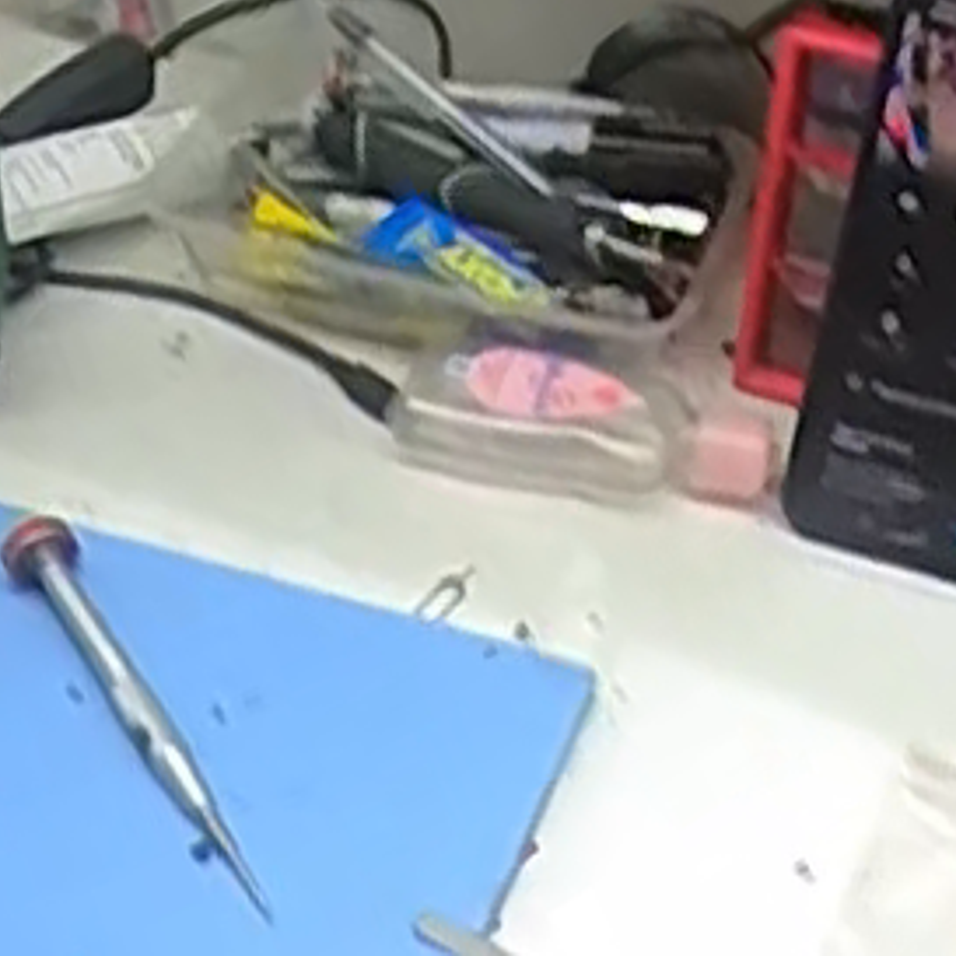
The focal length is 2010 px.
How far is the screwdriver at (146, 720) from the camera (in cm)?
46.3
